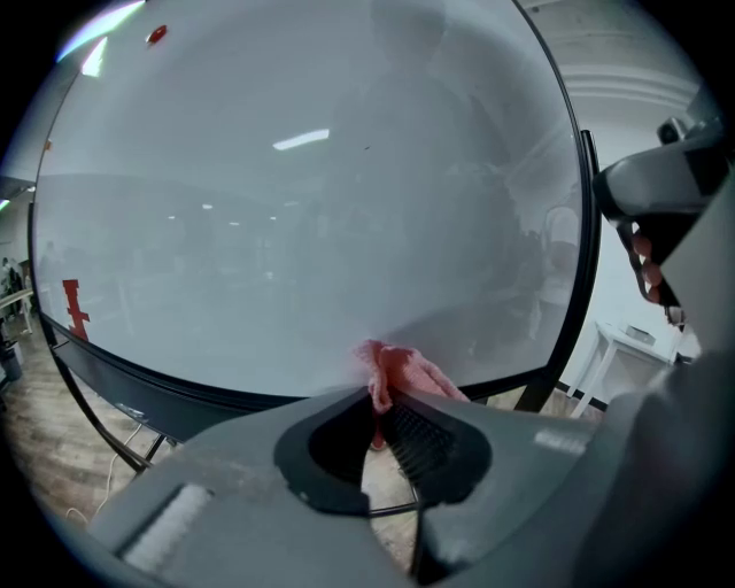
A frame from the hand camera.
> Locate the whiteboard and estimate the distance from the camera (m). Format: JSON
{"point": [309, 207], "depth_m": 0.086}
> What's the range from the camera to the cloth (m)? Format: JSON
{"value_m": 0.107}
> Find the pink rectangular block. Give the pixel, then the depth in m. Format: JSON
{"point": null, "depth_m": null}
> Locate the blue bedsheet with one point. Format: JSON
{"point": null}
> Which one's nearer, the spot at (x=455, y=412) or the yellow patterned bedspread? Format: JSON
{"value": null}
